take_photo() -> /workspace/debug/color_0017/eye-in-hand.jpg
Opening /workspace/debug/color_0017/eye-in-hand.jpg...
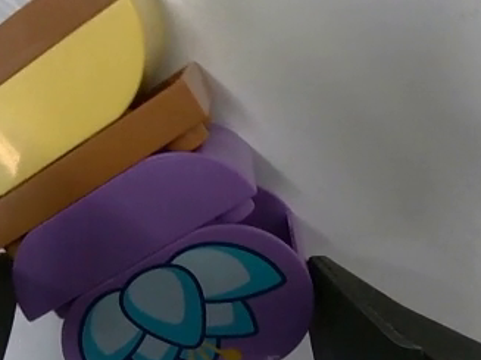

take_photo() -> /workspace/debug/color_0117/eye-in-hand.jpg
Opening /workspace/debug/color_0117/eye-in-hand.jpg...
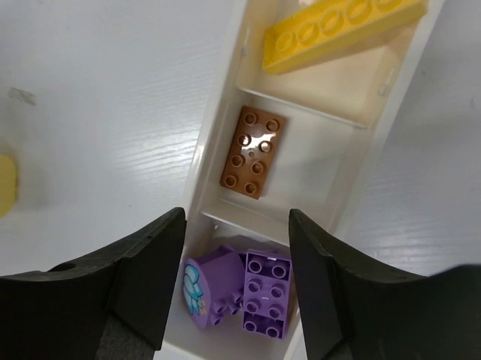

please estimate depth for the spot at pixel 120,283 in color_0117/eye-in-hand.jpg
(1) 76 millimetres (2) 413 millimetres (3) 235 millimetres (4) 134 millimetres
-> 1
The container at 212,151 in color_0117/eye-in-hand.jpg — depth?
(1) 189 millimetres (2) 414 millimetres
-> 1
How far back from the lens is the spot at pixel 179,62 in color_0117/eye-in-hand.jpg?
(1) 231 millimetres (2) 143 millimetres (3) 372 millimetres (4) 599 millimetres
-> 1
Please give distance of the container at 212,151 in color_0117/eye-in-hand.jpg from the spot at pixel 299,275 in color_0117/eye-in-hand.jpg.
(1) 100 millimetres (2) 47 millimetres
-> 1
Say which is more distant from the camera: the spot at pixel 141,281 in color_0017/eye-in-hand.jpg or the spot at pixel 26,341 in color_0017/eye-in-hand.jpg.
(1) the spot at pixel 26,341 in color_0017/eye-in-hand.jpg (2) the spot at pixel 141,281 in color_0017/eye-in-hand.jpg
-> 1
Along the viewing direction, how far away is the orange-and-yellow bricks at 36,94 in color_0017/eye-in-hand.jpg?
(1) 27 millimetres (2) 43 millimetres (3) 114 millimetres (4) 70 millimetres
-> 3
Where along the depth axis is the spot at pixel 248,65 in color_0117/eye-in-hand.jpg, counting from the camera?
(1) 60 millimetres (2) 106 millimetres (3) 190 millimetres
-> 3
